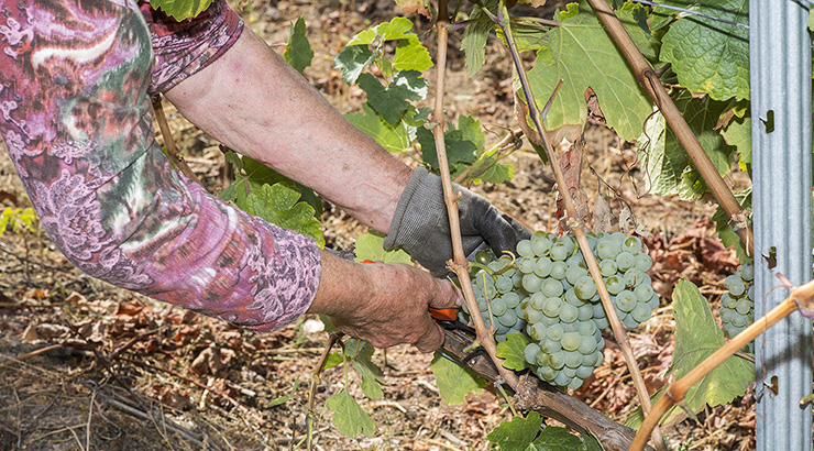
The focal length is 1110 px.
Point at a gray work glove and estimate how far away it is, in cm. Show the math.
Position in the image: (435, 223)
Edges: (393, 217), (530, 233)
Size in the image = √((530 - 393)² + (233 - 217)²) = 138 px
True size ≈ 15.3 cm
Distance = focal length · true size / size in the image = 1110 · 15.3 / 138 = 123.1 cm
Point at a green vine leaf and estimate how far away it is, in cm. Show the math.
Position in the image: (703, 347)
Edges: (679, 281), (724, 403)
Size in the image = √((724 - 679)² + (403 - 281)²) = 130 px
True size ≈ 11.4 cm
Distance = focal length · true size / size in the image = 1110 · 11.4 / 130 = 97.3 cm
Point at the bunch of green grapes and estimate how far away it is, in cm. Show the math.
Position in the image: (579, 300)
Edges: (538, 375), (615, 233)
Size in the image = √((615 - 538)² + (375 - 233)²) = 162 px
True size ≈ 14.4 cm
Distance = focal length · true size / size in the image = 1110 · 14.4 / 162 = 98.7 cm
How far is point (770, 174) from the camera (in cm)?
87.3
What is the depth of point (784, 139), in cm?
86.6
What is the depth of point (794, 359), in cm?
88.5
